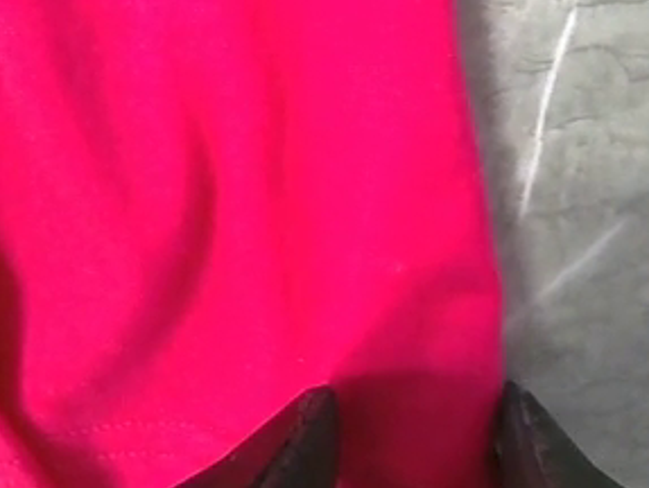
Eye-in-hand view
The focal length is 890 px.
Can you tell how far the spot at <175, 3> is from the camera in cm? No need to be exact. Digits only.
13
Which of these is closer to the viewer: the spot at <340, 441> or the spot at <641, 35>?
spot at <641, 35>
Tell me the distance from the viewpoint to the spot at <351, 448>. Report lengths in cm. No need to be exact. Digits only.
15
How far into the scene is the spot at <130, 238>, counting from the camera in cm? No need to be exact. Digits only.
14
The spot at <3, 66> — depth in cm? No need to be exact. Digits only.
14
